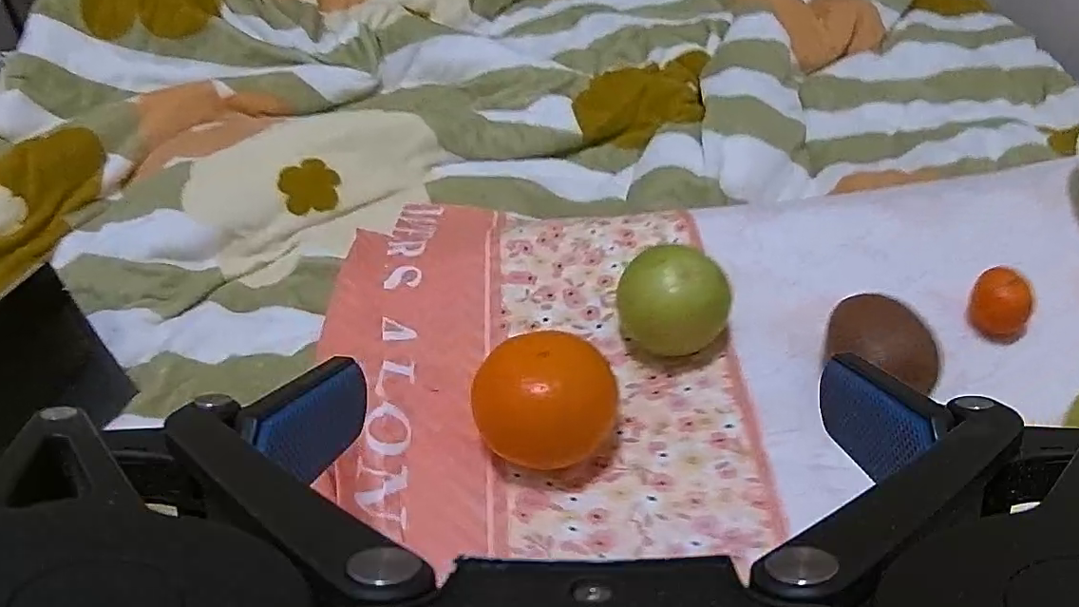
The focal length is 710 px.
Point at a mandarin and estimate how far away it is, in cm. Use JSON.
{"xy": [543, 390], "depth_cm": 26.3}
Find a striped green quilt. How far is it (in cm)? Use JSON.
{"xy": [190, 137], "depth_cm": 73.7}
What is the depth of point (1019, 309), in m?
0.313
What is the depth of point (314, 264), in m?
0.647
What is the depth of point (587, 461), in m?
0.284
